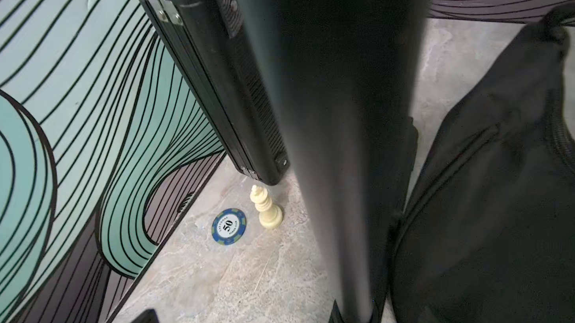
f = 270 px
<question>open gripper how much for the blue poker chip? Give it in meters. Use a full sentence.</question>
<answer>The physical width of the blue poker chip comes out to 0.041 m.</answer>
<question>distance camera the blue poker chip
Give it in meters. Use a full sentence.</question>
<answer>The distance from the camera to the blue poker chip comes out to 0.303 m.</answer>
